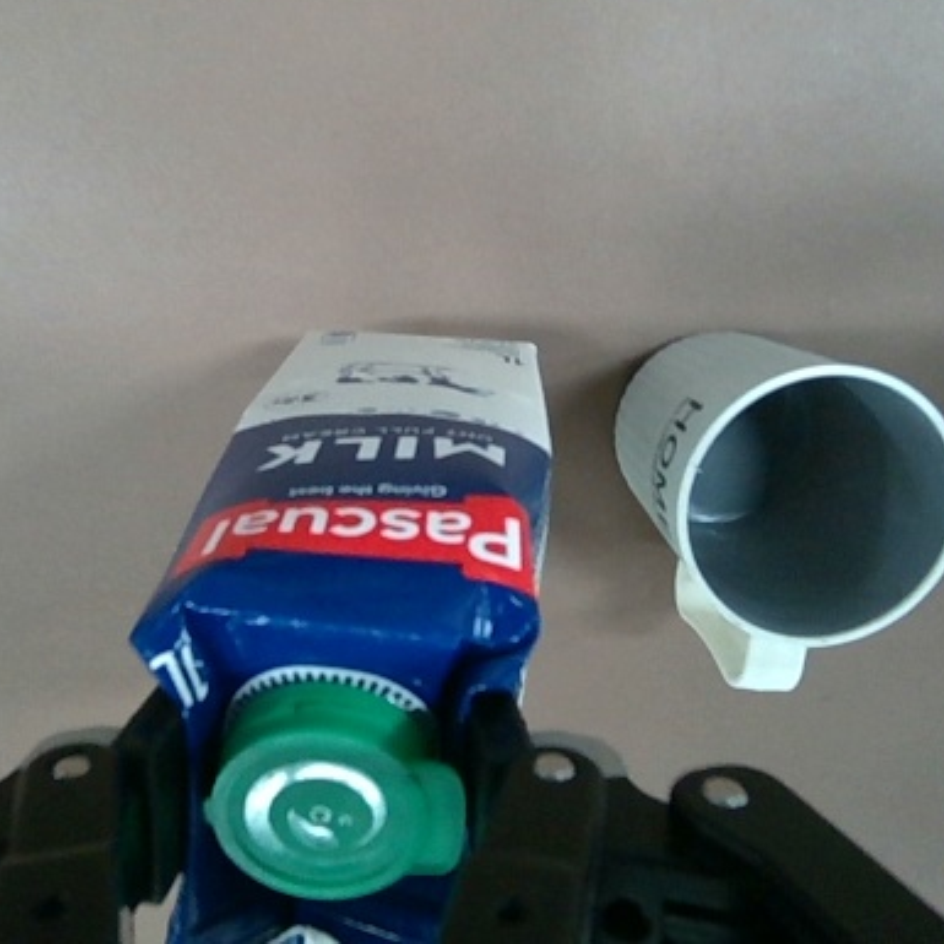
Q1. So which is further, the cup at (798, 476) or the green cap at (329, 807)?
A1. The cup is farther.

